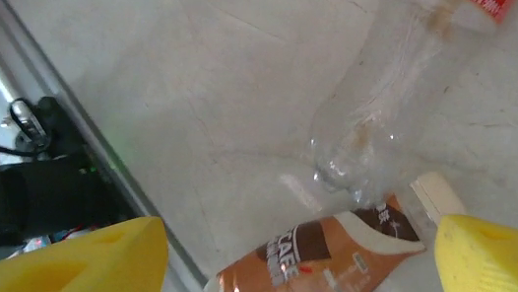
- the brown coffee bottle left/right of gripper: Right
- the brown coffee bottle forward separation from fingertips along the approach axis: 3 inches
